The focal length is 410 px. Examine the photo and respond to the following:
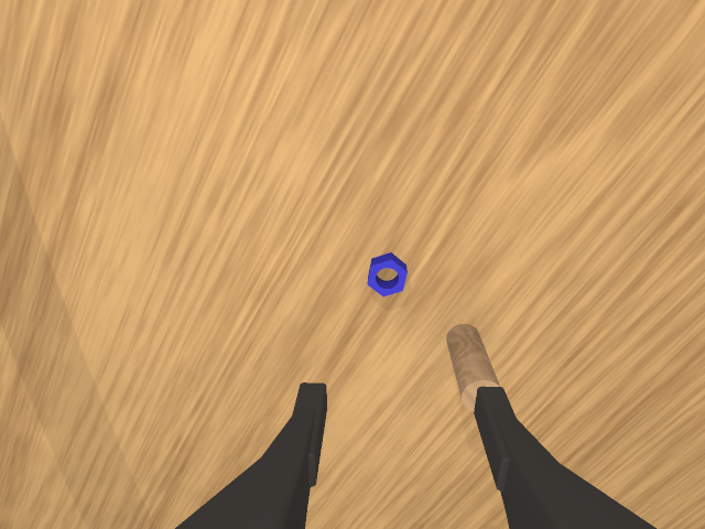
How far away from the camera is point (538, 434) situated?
0.355m

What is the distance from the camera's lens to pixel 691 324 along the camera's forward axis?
30.3 centimetres

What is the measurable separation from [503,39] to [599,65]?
0.060m

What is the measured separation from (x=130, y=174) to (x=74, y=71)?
0.066 m

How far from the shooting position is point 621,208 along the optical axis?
27.2 centimetres

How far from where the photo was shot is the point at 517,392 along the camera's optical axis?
338 millimetres

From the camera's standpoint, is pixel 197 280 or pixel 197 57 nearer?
pixel 197 57

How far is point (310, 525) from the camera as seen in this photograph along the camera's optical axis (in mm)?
418

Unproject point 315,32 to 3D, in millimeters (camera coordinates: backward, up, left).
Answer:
(-243, 135, 21)

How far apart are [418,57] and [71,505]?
1.680 feet

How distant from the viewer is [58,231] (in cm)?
30.5

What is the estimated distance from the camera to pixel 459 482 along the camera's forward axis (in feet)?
1.256

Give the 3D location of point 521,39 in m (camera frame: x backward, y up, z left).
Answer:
(-0.236, 0.131, -0.099)

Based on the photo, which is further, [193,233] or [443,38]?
[193,233]

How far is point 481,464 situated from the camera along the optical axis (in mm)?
372

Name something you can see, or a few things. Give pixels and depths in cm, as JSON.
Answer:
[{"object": "nut", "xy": [389, 284], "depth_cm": 29.7}, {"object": "cylinder", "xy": [469, 363], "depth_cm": 27.2}]

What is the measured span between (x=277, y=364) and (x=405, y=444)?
0.452 feet

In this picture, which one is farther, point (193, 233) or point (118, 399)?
point (118, 399)
